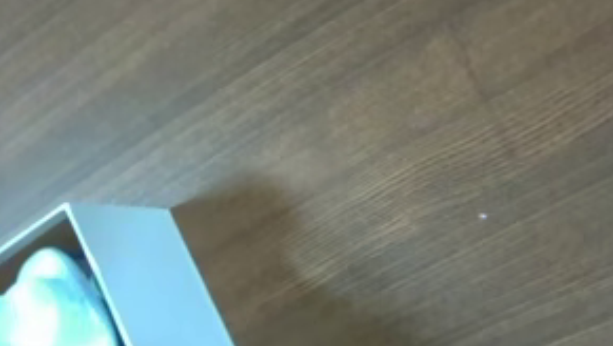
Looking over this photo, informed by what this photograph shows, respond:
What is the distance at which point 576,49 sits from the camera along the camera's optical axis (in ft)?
1.294

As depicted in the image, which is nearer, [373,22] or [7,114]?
[373,22]

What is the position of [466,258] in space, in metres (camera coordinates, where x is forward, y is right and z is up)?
(0.409, 0.096, -0.051)

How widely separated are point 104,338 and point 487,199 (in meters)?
0.232

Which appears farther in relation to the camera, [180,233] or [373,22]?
[180,233]

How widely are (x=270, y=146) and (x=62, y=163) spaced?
0.574 feet

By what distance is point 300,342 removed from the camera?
0.444 m

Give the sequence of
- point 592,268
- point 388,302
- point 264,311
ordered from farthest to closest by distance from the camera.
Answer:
point 264,311, point 388,302, point 592,268

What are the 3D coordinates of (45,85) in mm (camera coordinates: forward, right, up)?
(544, -205, 69)

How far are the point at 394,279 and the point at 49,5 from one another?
0.352 meters

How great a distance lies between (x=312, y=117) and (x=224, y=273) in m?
0.121

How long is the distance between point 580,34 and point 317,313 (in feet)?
0.774

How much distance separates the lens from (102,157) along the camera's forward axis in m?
0.516

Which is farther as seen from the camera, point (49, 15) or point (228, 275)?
point (49, 15)

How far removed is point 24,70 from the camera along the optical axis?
55.4 cm

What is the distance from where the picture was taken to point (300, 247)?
1.476 feet

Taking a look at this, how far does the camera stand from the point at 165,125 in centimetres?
49.8

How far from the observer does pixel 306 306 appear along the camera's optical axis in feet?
1.461

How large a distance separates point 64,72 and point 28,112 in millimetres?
44

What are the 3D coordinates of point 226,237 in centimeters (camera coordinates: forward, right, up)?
(47.1, -5.3, -4.3)

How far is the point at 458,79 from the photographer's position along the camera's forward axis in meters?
0.420

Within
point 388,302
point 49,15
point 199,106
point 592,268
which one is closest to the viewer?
point 592,268

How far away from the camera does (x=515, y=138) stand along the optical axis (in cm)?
40.4
